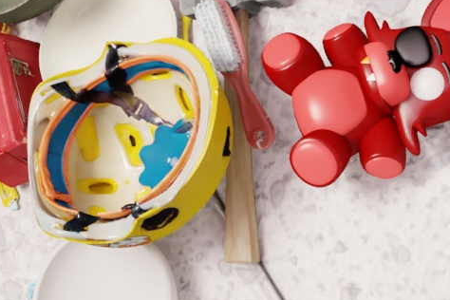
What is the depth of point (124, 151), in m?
0.833
